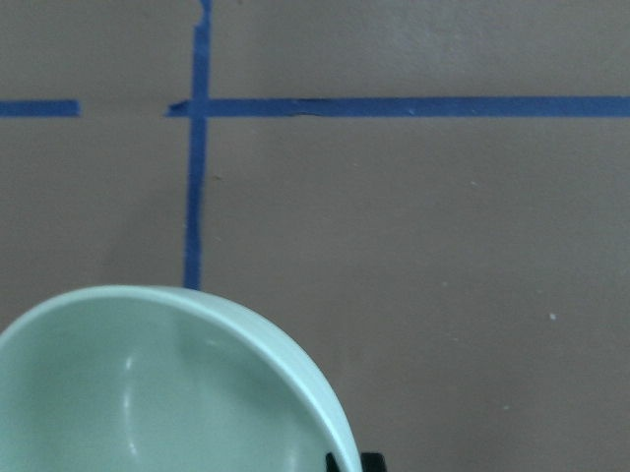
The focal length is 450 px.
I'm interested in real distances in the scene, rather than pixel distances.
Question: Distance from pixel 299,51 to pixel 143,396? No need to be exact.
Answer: Best guess: 8 inches.

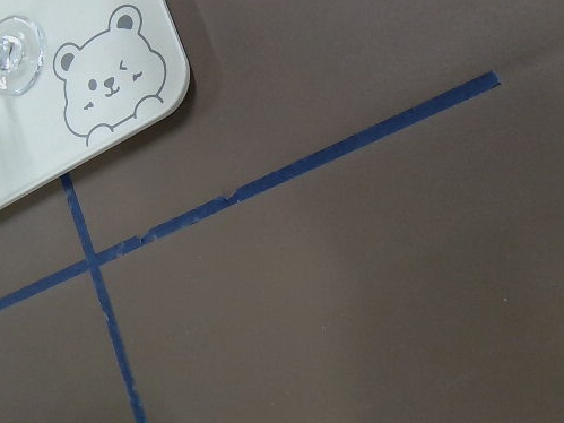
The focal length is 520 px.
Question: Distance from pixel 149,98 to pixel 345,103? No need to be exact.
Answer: Best guess: 6 inches.

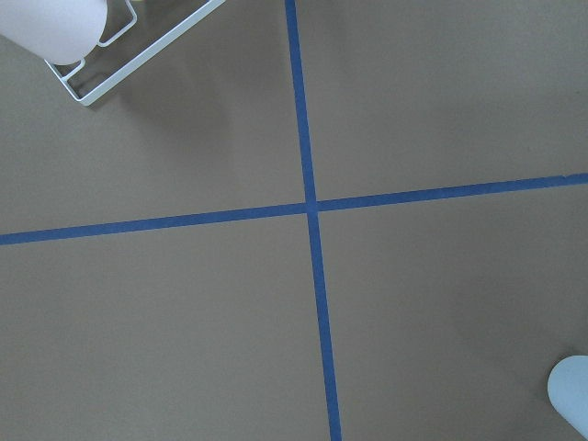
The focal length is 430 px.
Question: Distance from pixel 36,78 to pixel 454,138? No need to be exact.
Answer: Best guess: 16 inches.

